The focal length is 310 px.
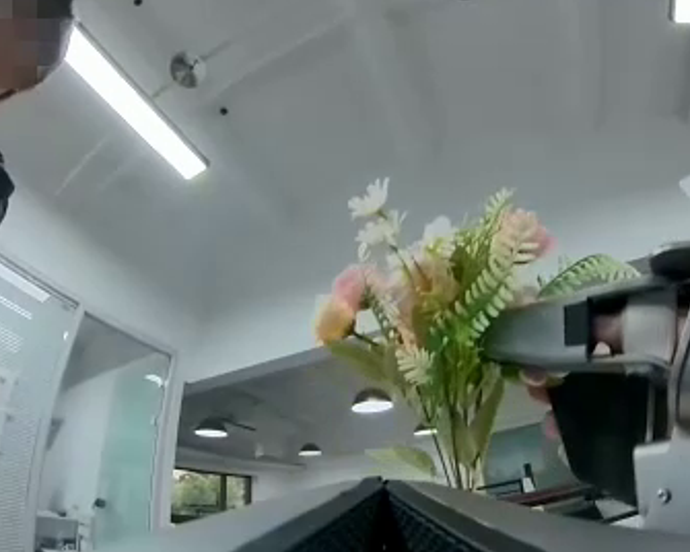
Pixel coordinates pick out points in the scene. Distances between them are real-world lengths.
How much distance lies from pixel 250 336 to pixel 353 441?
16.760ft

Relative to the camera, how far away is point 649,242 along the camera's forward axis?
5.168 feet

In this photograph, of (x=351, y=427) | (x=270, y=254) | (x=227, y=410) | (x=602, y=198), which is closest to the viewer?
(x=602, y=198)

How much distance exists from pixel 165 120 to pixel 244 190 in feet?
4.47

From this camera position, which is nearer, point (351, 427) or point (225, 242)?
point (225, 242)

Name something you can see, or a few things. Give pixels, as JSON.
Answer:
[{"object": "flowers", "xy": [433, 305]}]

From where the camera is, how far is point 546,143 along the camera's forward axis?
8.105 feet

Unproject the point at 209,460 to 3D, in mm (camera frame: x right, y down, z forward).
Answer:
(-2941, 3721, 5556)

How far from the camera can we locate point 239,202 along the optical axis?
309.4 cm

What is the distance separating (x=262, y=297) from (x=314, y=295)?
1.996 ft

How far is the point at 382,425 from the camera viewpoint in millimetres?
6305

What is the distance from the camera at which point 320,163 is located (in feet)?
9.65

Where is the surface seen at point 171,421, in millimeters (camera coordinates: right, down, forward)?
(-1576, 1232, 2418)

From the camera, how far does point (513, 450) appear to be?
5.49 metres

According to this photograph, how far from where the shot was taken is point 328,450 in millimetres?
6530

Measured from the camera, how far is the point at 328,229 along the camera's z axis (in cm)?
303.7

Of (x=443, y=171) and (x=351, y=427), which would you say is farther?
(x=351, y=427)

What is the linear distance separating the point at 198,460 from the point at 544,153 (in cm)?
742.6
